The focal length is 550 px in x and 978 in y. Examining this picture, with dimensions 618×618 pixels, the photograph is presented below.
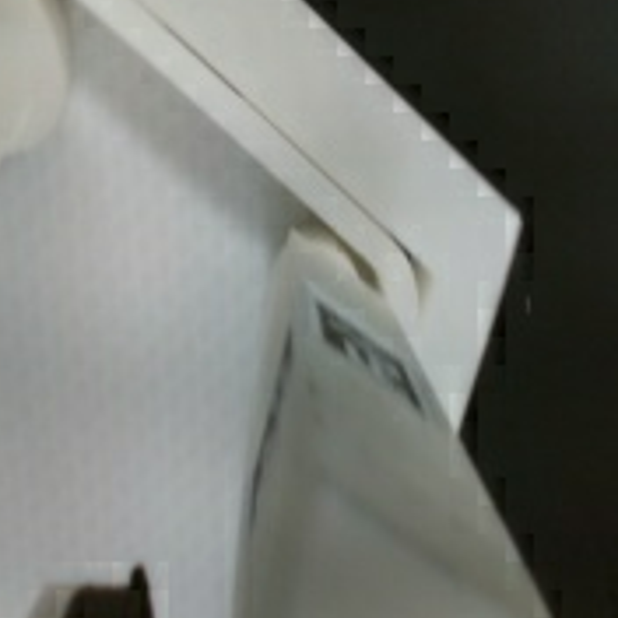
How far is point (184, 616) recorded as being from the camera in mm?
201

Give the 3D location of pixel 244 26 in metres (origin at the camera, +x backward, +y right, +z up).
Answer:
(-0.154, -0.018, 0.043)

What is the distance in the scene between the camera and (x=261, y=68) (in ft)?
0.509

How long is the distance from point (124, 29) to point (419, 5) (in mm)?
91

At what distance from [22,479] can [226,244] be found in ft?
0.268

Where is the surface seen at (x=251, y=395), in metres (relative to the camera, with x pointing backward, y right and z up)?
(-0.193, -0.020, -0.017)

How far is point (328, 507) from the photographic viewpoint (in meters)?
0.065

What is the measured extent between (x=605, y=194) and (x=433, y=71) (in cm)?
6.7

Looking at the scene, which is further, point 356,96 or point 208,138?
point 208,138

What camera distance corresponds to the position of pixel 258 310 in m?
0.190

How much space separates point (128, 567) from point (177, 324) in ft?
0.171

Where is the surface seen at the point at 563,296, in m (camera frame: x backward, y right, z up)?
(-0.195, 0.092, 0.003)

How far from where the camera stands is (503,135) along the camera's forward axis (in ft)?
0.617

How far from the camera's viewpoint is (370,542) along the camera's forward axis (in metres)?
0.066

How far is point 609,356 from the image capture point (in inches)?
7.83

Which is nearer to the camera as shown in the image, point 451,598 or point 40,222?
point 451,598

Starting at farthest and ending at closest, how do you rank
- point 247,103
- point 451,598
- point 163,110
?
point 163,110 > point 247,103 > point 451,598

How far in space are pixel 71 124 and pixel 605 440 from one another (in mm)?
197

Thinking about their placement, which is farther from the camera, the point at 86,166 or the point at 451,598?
the point at 86,166

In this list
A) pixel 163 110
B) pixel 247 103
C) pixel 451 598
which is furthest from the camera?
pixel 163 110

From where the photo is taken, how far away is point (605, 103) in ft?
0.617

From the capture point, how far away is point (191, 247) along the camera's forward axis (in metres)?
0.187
